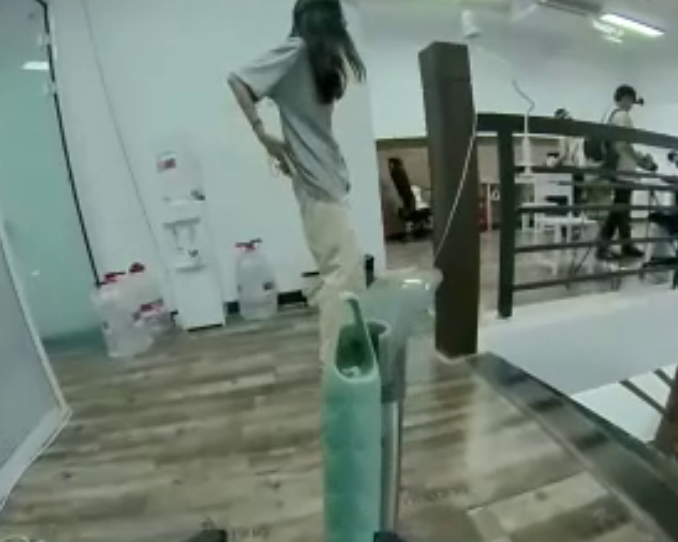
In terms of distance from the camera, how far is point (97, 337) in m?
2.268

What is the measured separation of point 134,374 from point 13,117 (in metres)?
1.634

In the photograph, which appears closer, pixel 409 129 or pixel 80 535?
pixel 80 535

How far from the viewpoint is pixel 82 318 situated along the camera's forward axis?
216.3 cm

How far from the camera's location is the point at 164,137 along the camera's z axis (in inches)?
93.65

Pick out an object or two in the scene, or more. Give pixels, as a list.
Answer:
- broom (355, 478)

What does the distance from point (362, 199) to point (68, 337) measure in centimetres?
231.0

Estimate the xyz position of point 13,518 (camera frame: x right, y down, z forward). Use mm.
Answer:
(-1023, 729, 749)

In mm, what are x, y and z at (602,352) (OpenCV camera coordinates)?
(1396, 370, 1755)

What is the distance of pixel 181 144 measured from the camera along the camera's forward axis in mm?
2409

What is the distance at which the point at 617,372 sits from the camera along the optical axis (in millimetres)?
1809

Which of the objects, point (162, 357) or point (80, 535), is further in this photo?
point (162, 357)

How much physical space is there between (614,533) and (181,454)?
1269 millimetres

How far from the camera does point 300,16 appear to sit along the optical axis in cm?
133.5

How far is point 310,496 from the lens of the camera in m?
0.871

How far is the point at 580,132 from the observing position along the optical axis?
164.7cm

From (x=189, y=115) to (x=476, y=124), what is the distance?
184.5cm

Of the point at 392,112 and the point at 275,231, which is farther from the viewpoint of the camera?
the point at 392,112
